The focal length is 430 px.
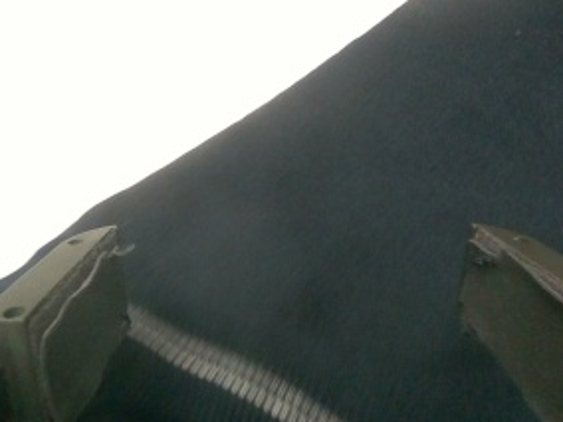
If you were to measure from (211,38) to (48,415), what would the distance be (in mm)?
215

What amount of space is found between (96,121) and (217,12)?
0.336 feet

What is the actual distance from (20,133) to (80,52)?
61 millimetres

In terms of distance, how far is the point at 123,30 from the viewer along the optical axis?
23.6 cm

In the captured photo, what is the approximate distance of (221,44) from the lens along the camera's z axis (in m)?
0.236

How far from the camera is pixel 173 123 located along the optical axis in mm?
202

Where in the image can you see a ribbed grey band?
[246, 379]

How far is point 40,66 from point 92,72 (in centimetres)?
2.8

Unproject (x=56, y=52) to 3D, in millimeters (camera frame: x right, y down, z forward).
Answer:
(-121, -85, 223)

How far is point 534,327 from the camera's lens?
79 mm

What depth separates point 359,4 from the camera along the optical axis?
0.264 meters

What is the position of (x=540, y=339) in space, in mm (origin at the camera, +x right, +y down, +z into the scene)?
(45, 23, 78)

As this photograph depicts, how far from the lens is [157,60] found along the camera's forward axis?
22.5 centimetres

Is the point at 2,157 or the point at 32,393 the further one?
the point at 2,157

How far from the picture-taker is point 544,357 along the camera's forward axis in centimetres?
7.7

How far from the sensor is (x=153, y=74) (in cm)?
21.9
